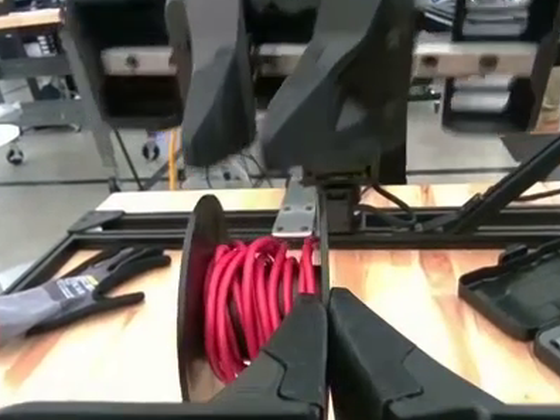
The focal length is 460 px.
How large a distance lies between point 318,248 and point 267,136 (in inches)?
1.27

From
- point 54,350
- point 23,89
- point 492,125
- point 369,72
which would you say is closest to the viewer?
point 369,72

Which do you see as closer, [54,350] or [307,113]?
[307,113]

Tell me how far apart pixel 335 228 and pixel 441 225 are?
5.06 inches

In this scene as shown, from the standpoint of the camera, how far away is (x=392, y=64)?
6.15 inches

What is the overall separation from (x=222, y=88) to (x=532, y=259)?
0.473 metres

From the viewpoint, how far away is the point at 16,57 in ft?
11.315

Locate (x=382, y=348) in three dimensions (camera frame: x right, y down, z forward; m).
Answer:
(0.016, 0.022, 0.072)

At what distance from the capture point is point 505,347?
15.94 inches

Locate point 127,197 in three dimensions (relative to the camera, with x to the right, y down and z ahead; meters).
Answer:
(-0.260, -0.021, 0.791)

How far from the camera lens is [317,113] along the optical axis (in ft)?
0.455

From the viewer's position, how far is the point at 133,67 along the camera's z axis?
195mm

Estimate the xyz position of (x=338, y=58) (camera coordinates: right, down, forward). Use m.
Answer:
(0.018, -0.047, 0.144)

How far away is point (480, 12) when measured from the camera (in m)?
0.163

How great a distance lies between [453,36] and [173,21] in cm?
10.2

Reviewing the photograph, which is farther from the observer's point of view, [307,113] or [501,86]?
[501,86]

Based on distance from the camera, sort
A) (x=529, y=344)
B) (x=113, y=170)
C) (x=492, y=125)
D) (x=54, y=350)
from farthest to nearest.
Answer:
(x=113, y=170) → (x=54, y=350) → (x=529, y=344) → (x=492, y=125)

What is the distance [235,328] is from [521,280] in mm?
448

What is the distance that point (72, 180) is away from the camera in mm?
3224

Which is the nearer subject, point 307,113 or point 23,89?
point 307,113

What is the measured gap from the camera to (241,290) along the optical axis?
0.375ft

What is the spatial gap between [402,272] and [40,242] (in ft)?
7.904

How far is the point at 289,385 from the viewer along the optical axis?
0.199 ft
